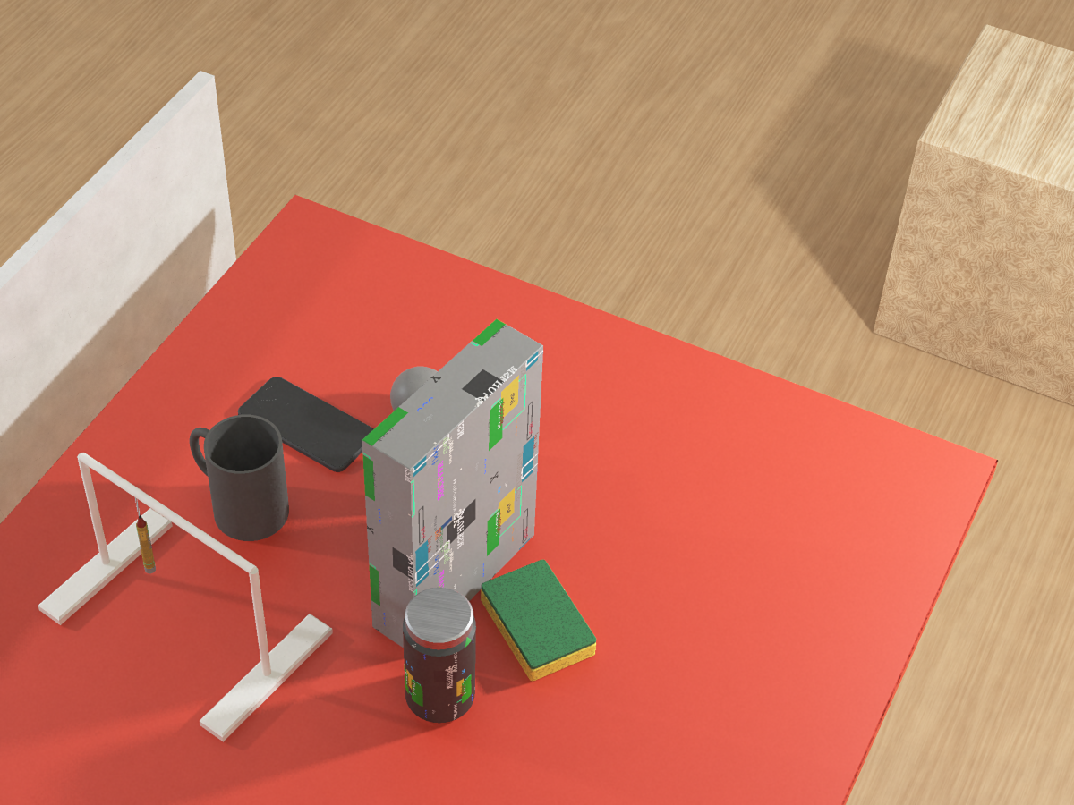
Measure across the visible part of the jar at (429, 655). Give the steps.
Actual span ≈ 6.6 cm
Edges: (404, 655), (474, 655)
Span in the image = 474 − 404 = 70 px
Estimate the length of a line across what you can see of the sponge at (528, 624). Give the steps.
Actual span ≈ 7.9 cm
Edges: (505, 639), (570, 599)
Span in the image = √((570 − 505)² + (639 − 599)²) = 76 px
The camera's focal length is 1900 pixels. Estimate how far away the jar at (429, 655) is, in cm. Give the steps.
Depth = focal length × actual span / span in the image = 1900 × 6.6 / 70 = 179.1 cm
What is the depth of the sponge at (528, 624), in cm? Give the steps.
Depth = focal length × actual span / span in the image = 1900 × 7.9 / 76 = 197.5 cm
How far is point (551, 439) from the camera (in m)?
2.094
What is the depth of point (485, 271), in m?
2.268
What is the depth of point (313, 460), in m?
2.061
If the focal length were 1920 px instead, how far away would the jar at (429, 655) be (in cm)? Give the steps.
Depth = focal length × actual span / span in the image = 1920 × 6.6 / 70 = 181.0 cm
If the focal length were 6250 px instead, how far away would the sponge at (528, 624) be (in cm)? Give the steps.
Depth = focal length × actual span / span in the image = 6250 × 7.9 / 76 = 649.7 cm
